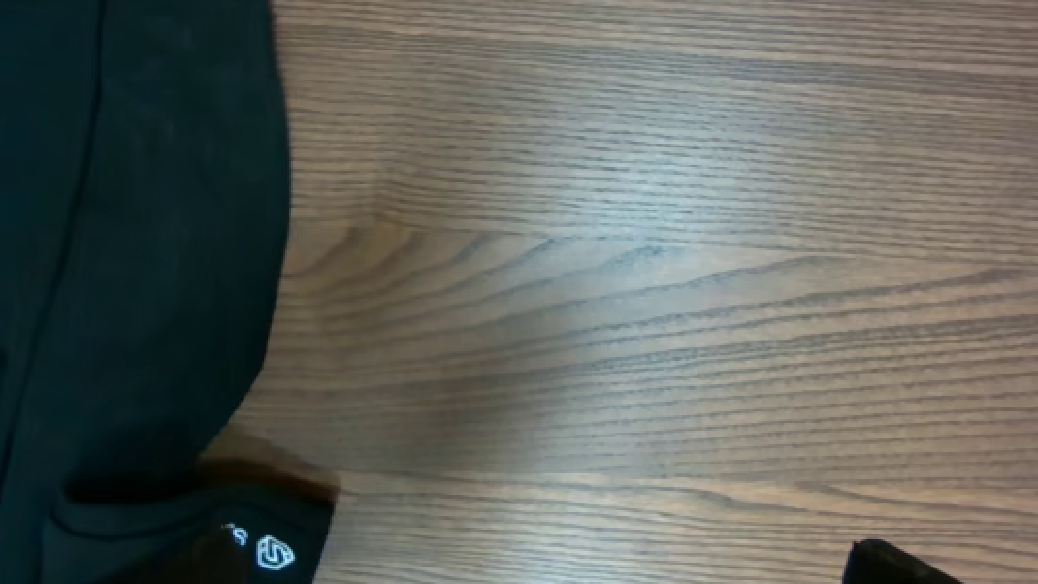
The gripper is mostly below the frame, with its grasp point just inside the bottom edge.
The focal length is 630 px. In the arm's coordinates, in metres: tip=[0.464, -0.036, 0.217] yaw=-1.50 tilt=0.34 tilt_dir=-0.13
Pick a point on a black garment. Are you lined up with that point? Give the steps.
Black garment: pixel (107, 173)
Where the gripper would land: (515, 350)
Error right in the image ≈ -0.185 m
Error up in the image ≈ 0.081 m
Image right, in the arm's axes = (cos(yaw), sin(yaw)) = (cos(-1.50), sin(-1.50)) = (0.071, -0.997)
Image up, in the arm's axes = (-sin(yaw), cos(yaw)) = (0.997, 0.071)
Move = error right × image right + error up × image up = -0.185 × (0.071, -0.997) + 0.081 × (0.997, 0.071) = (0.068, 0.190) m
New position = tip + move = (0.464, -0.036) + (0.068, 0.190) = (0.532, 0.154) m
Distance to move = √(0.068² + 0.190²) = 0.202 m
Lined up (within 0.02 m)? 0.202 ≥ 0.02, so no
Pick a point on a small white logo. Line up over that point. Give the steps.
Small white logo: pixel (276, 557)
Where the gripper would land: (515, 350)
Error right in the image ≈ -0.118 m
Error up in the image ≈ -0.103 m
Image right, in the arm's axes = (cos(yaw), sin(yaw)) = (cos(-1.50), sin(-1.50)) = (0.071, -0.997)
Image up, in the arm's axes = (-sin(yaw), cos(yaw)) = (0.997, 0.071)
Move = error right × image right + error up × image up = -0.118 × (0.071, -0.997) + (-0.103) × (0.997, 0.071) = (-0.111, 0.110) m
New position = tip + move = (0.464, -0.036) + (-0.111, 0.110) = (0.353, 0.074) m
Distance to move = √((-0.111)² + 0.110²) = 0.156 m
Lined up before the move (within 0.02 m)? 0.156 ≥ 0.02, so no
